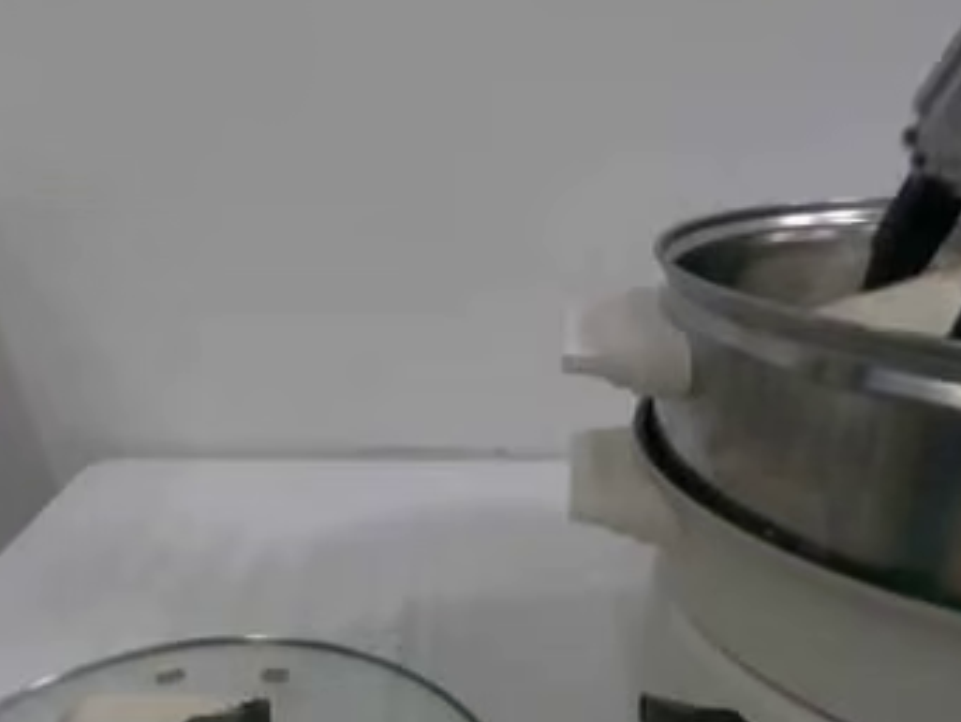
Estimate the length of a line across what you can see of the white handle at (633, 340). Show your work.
Actual size ~ 4.5 cm
Edge pixels: (565, 333), (685, 346)
Apparent size = sqrt((685 - 565)**2 + (346 - 333)**2) = 121 px
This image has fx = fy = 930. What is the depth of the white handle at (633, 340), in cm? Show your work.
Distance from the camera = focal length * actual size / apparent size = 930 * 4.5 / 121 = 34.6 cm
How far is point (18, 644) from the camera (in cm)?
51.7
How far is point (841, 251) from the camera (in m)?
0.429
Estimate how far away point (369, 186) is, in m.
0.653
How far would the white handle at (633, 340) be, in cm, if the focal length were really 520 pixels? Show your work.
Distance from the camera = focal length * actual size / apparent size = 520 * 4.5 / 121 = 19.3 cm
